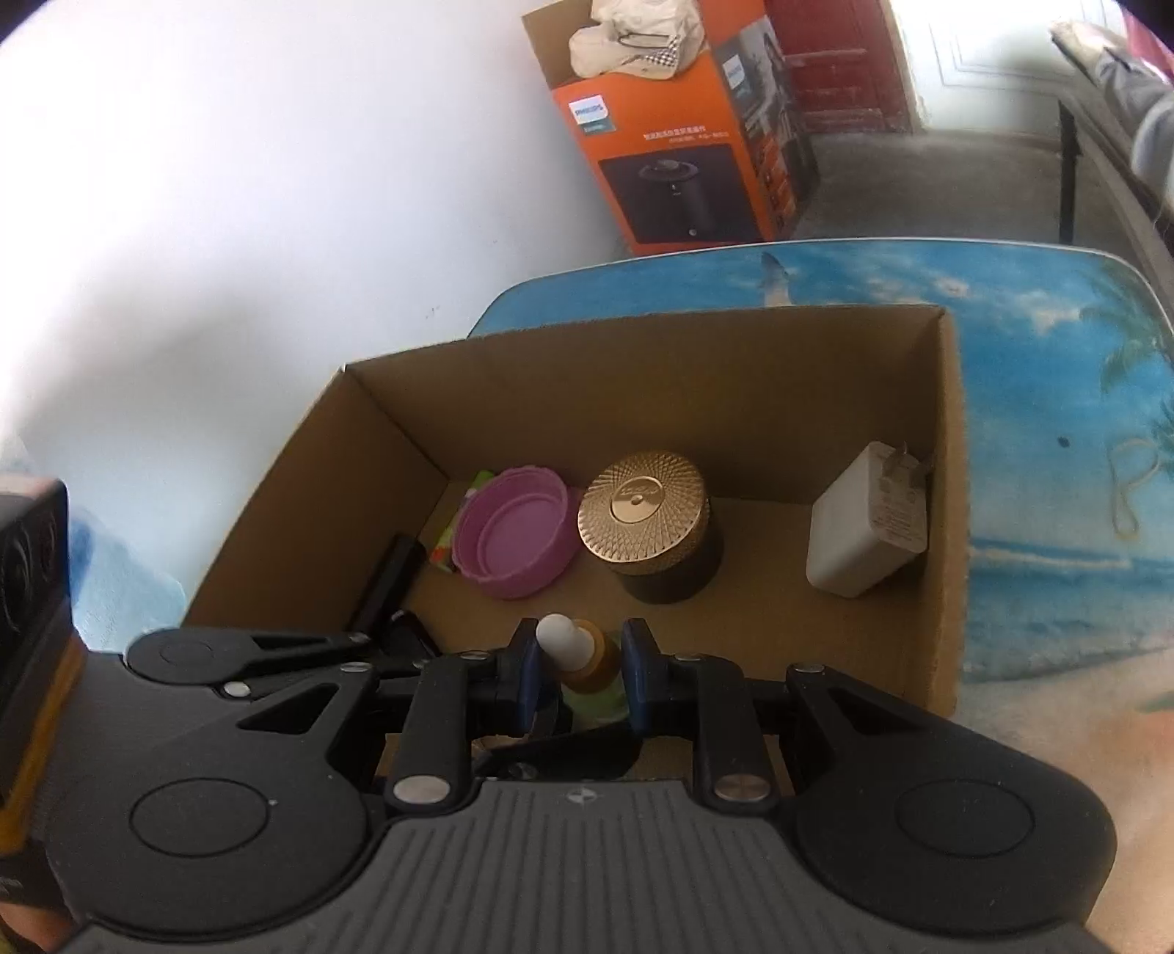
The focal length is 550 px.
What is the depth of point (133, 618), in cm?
45.8
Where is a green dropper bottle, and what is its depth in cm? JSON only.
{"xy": [588, 672], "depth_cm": 13.1}
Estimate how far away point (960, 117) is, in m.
1.056
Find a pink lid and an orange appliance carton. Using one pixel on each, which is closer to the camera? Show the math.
Pink lid: at (514, 540), depth ≈ 29.4 cm
Orange appliance carton: at (676, 147), depth ≈ 99.7 cm
Compare the depths: 29.4 < 99.7
Answer: pink lid
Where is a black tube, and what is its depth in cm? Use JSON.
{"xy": [389, 580], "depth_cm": 31.7}
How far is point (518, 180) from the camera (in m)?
1.104
